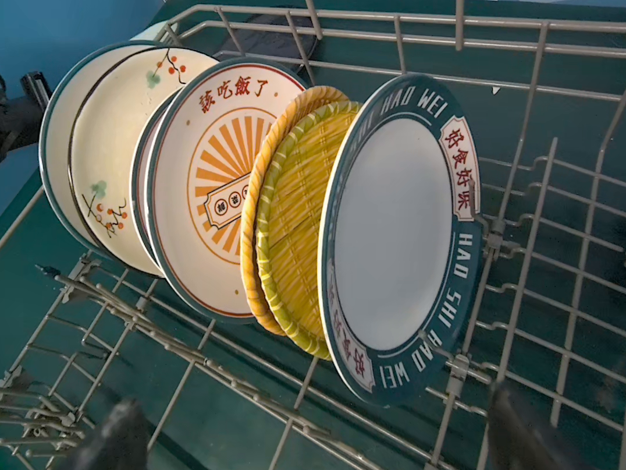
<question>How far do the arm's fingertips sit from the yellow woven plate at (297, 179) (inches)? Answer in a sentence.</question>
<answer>The yellow woven plate at (297, 179) sits 7.2 inches from the gripper's fingertips.</answer>
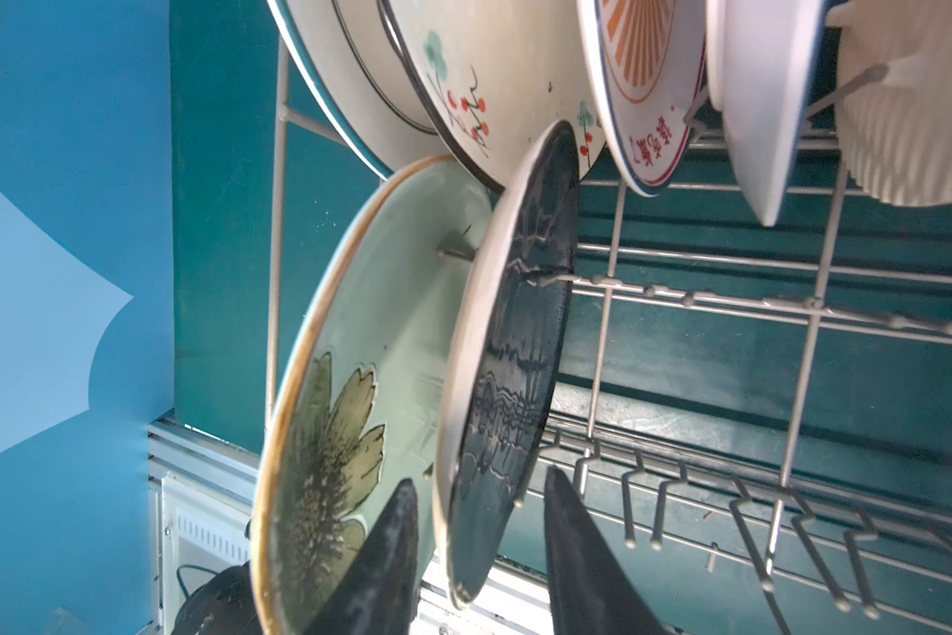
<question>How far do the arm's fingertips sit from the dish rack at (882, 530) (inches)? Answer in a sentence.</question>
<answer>The dish rack at (882, 530) sits 11.7 inches from the gripper's fingertips.</answer>
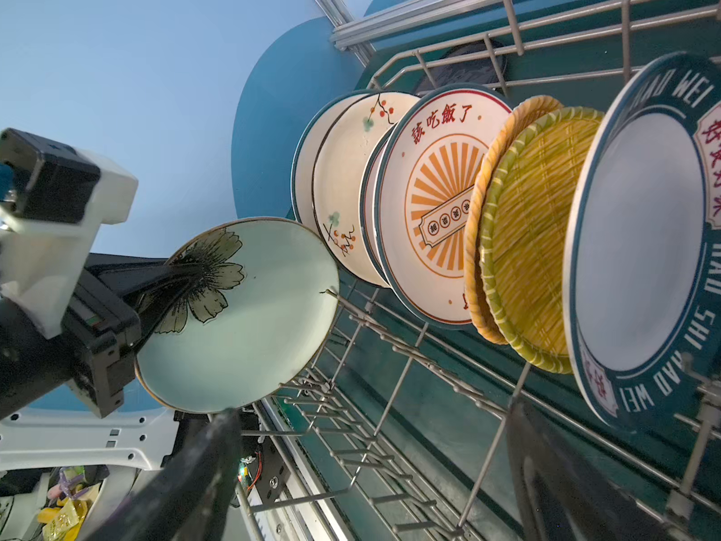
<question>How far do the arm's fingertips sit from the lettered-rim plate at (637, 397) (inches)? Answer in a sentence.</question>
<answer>The lettered-rim plate at (637, 397) sits 7.7 inches from the gripper's fingertips.</answer>
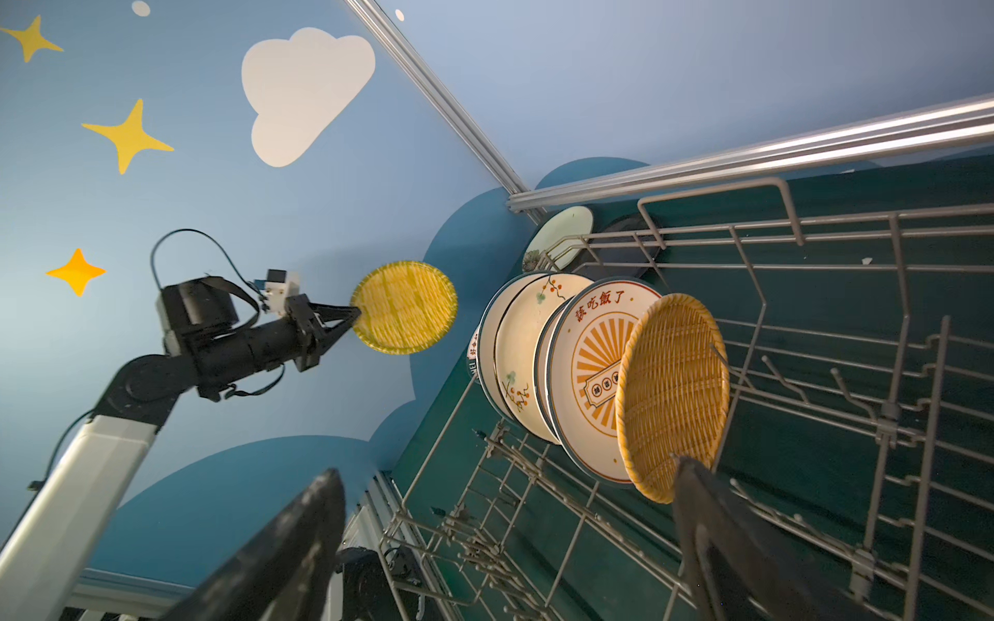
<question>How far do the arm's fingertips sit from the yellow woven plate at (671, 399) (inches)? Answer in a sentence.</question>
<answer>The yellow woven plate at (671, 399) sits 11.8 inches from the gripper's fingertips.</answer>
